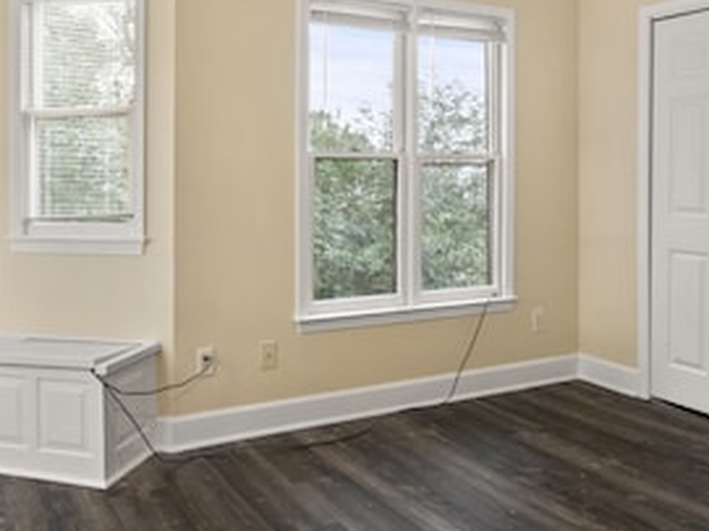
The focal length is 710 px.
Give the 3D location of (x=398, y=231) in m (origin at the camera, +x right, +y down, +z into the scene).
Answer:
(0.23, -0.21, 4.01)

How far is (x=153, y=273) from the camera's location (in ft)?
10.9

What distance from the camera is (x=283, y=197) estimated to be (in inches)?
140

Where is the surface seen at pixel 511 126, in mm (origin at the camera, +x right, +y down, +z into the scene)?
(920, -849, 4292)

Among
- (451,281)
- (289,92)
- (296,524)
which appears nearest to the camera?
(296,524)

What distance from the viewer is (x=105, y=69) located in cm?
327

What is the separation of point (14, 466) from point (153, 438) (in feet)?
1.98

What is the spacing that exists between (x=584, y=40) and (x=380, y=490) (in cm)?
303

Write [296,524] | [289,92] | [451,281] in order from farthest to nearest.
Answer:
[451,281] → [289,92] → [296,524]

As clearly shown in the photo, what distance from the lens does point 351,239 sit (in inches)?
152

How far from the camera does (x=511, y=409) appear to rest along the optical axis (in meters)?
4.14

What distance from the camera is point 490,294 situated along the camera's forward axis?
434 cm

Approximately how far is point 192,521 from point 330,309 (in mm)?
1364

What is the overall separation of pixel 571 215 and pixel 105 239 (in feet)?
9.38

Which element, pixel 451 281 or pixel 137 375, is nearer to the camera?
pixel 137 375

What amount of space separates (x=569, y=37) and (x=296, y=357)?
8.58 ft

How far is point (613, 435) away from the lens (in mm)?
3784

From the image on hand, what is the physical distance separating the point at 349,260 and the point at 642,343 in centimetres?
179

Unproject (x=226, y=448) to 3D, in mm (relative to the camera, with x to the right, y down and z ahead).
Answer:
(-622, 847, 3424)

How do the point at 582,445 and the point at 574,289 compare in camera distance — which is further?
the point at 574,289

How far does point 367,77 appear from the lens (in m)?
3.81

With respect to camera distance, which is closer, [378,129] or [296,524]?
[296,524]

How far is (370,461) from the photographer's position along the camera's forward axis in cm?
336
